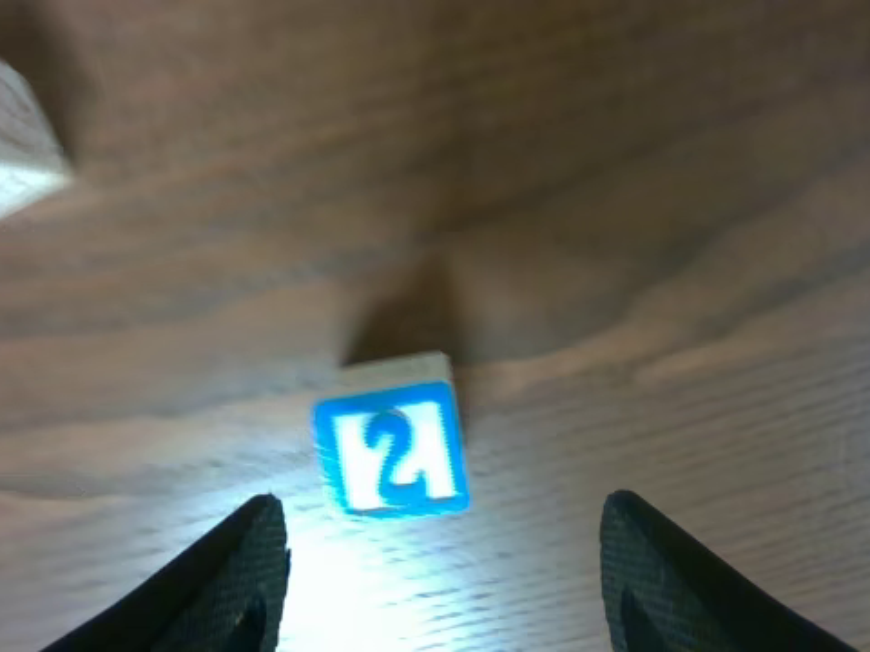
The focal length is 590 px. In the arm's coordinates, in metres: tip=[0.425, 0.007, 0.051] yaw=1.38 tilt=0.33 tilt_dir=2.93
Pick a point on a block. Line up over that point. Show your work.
Block: pixel (386, 424)
Where the gripper would land: (434, 473)
Offset right in the image ~ -0.010 m
Offset up in the image ~ 0.010 m
Image right, in the arm's axes = (cos(yaw), sin(yaw)) = (cos(1.38), sin(1.38)) = (0.190, 0.982)
Image up, in the arm's axes = (-sin(yaw), cos(yaw)) = (-0.982, 0.190)
Move = offset right * image right + offset up * image up = -0.010 * (0.190, 0.982) + 0.010 * (-0.982, 0.190) = (-0.012, -0.008) m
New position = tip + move = (0.425, 0.007) + (-0.012, -0.008) = (0.413, -0.001) m
Distance to move = sqrt((-0.012)**2 + (-0.008)**2) = 0.014 m
Lined up before moving (within 0.02 m)? 0.014 < 0.02, so yes
